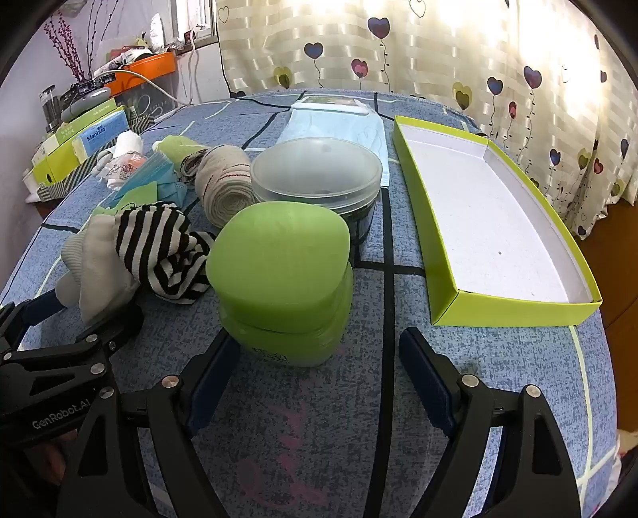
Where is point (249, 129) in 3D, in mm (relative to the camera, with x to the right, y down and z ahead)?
(-92, -189, 292)

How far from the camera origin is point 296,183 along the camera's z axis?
0.332 ft

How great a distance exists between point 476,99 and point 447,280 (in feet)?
1.885

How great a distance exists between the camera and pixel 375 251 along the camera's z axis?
5.79 inches

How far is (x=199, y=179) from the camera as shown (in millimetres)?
147

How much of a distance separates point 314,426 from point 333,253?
7.0cm

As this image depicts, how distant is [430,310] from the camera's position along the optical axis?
0.119 metres

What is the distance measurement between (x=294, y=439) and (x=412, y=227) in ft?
0.484

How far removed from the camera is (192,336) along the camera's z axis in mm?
108

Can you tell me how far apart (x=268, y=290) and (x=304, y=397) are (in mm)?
56

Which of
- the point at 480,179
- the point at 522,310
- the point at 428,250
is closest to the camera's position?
the point at 522,310

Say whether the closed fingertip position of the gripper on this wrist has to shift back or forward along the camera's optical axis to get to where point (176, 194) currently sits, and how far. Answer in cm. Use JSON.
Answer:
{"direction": "forward", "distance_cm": 4.2}

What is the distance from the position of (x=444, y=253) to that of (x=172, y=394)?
0.410ft

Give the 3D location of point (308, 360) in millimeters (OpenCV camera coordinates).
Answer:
(-3, 35, 87)

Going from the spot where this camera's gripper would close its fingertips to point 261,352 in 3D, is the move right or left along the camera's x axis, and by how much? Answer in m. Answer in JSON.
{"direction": "left", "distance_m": 0.021}

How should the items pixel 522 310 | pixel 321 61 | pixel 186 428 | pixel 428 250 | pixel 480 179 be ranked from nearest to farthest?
1. pixel 186 428
2. pixel 522 310
3. pixel 428 250
4. pixel 480 179
5. pixel 321 61

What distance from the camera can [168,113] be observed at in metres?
0.439

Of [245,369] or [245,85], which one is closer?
[245,369]

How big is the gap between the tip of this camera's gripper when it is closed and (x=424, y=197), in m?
0.107

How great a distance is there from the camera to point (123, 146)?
203 millimetres

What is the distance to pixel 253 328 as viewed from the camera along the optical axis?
0.251 ft

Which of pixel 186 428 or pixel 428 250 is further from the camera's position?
pixel 428 250

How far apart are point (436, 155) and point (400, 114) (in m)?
0.168

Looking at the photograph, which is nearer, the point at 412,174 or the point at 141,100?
the point at 412,174

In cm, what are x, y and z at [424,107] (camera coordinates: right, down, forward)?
(21.3, -31.3, 37.3)

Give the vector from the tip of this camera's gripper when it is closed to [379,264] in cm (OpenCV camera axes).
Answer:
(3.6, -3.8, 1.1)

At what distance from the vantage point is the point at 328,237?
7.6 cm
